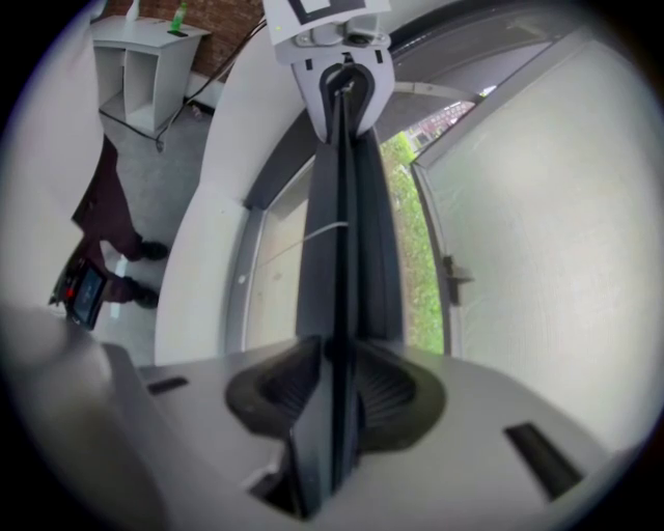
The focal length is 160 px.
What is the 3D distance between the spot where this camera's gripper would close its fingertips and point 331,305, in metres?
0.025

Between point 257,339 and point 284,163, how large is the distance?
747 mm

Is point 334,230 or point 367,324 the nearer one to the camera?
point 367,324

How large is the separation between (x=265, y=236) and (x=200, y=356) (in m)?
0.633

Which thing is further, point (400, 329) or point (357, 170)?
point (357, 170)

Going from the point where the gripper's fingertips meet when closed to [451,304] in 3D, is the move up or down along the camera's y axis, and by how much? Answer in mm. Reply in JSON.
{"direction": "down", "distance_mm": 40}

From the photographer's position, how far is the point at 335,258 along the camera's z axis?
13.0 centimetres

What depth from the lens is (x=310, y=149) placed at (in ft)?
1.518

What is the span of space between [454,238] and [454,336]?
238 millimetres

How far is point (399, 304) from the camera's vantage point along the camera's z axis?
0.110m

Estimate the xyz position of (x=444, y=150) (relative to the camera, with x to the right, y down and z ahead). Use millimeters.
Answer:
(338, -342, 362)

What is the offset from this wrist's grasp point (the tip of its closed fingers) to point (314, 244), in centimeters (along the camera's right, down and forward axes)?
(-1.3, -7.0, 4.8)

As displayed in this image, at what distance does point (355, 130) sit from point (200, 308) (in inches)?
31.80

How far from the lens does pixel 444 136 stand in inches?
12.68

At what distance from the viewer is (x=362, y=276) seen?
0.420 feet

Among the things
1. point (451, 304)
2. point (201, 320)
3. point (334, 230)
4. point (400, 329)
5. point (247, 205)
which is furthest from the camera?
point (247, 205)

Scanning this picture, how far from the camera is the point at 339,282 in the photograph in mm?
125

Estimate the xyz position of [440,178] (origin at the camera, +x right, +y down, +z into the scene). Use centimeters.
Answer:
(32.3, -25.3, 39.2)

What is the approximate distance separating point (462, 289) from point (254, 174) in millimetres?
844

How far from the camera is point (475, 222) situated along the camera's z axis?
0.293 meters

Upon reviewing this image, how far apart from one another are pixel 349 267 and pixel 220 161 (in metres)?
0.748

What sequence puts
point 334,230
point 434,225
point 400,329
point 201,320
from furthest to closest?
point 201,320, point 434,225, point 334,230, point 400,329

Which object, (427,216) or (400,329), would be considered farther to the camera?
(427,216)

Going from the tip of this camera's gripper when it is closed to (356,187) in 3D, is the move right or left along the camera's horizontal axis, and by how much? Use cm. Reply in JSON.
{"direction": "right", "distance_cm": 2.9}

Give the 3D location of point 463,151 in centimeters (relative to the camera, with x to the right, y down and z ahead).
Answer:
(36.9, -31.6, 31.8)

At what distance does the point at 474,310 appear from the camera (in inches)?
10.56

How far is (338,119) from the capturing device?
0.180 m
